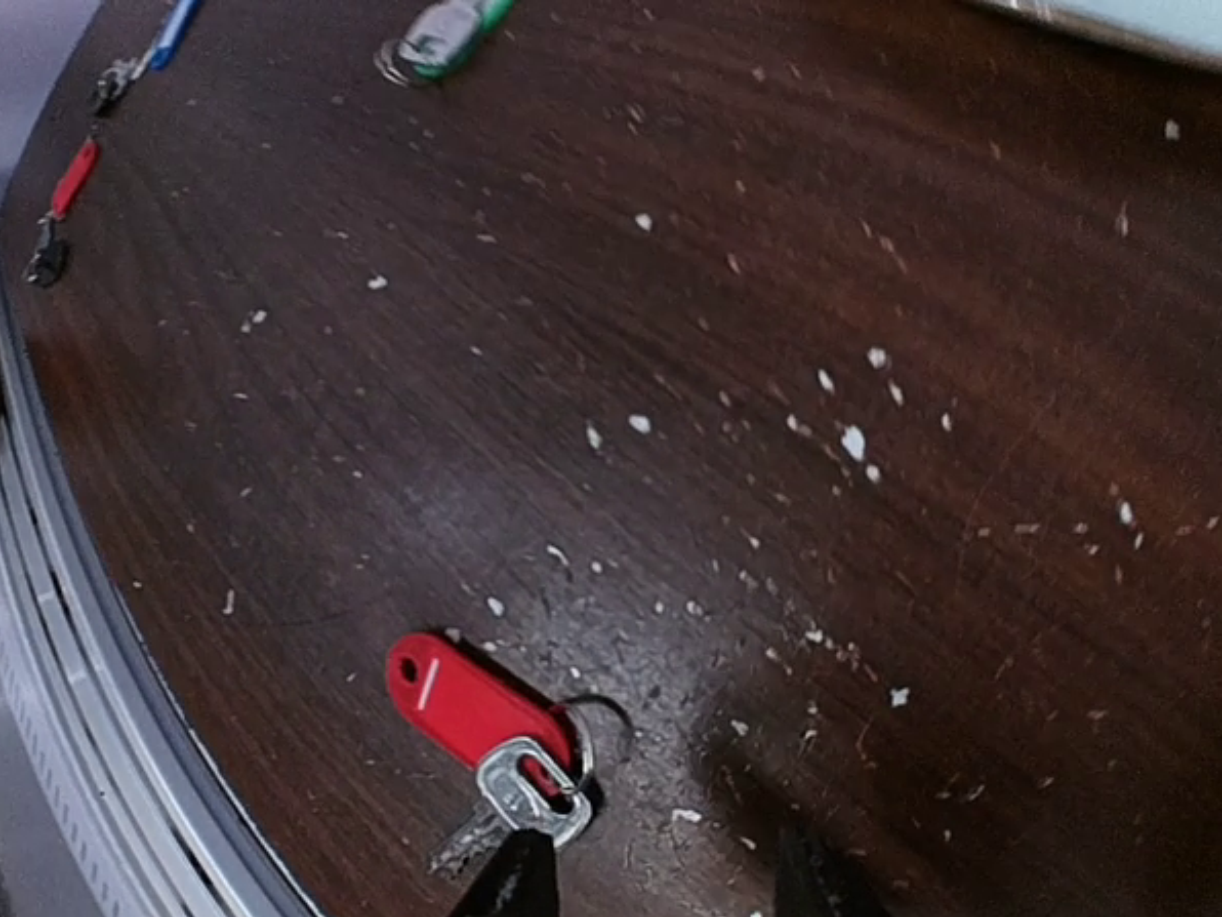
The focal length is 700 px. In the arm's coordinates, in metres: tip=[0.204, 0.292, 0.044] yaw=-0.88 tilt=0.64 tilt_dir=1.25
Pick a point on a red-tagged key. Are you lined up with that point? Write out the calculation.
Red-tagged key: pixel (468, 708)
Where the gripper would land if lowered vertically: (723, 801)
Error right in the picture ≈ -0.053 m
Error up in the picture ≈ 0.016 m
Picture right, in the arm's axes = (cos(yaw), sin(yaw)) = (cos(-0.88), sin(-0.88)) = (0.637, -0.771)
Picture up, in the arm's axes = (-sin(yaw), cos(yaw)) = (0.771, 0.637)
Move = error right × picture right + error up × picture up = -0.053 × (0.637, -0.771) + 0.016 × (0.771, 0.637) = (-0.021, 0.051) m
New position = tip + move = (0.204, 0.292) + (-0.021, 0.051) = (0.183, 0.343) m
Length of the move = √((-0.021)² + 0.051²) = 0.055 m
Lined up (within 0.02 m)? 0.055 ≥ 0.02, so no
